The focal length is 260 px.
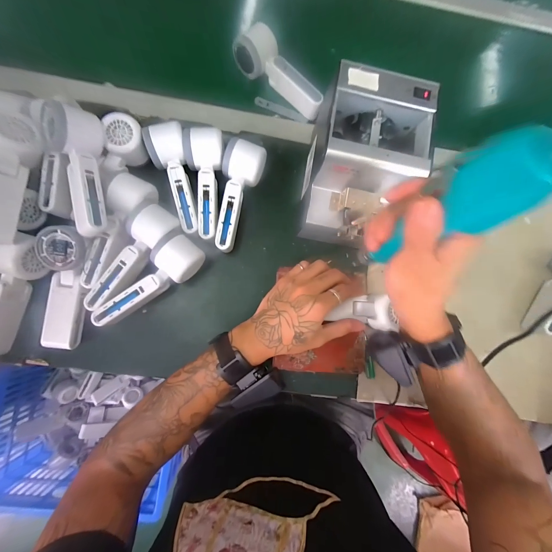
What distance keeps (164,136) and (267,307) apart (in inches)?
11.00

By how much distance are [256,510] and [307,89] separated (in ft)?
1.867

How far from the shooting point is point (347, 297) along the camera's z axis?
0.327 metres

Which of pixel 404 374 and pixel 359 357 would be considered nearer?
pixel 404 374

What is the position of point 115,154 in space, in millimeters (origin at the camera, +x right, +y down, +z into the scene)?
(-227, -172, 362)

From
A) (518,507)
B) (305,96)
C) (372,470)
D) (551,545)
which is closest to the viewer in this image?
(551,545)

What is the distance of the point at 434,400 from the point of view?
11.60 inches

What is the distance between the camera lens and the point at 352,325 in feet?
1.099

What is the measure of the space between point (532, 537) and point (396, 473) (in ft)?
3.547

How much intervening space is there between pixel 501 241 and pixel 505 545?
41.7 centimetres

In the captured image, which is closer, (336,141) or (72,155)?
(336,141)

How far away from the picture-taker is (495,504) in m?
0.249

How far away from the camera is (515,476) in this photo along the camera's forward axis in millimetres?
256

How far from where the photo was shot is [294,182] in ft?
1.429

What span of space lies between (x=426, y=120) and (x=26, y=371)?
0.991 m

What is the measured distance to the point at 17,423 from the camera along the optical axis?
2.189 feet

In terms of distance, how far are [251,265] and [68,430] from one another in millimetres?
817

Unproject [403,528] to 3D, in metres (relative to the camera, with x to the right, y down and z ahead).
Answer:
(0.513, 1.021, 1.033)

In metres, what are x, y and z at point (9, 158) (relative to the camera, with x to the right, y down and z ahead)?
(-0.328, -0.144, 0.314)

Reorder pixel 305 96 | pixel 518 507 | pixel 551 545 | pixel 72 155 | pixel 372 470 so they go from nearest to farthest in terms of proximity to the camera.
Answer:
pixel 551 545 → pixel 518 507 → pixel 72 155 → pixel 305 96 → pixel 372 470

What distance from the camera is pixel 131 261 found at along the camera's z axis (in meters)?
0.349

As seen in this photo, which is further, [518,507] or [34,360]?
[34,360]

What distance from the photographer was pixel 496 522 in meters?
0.237
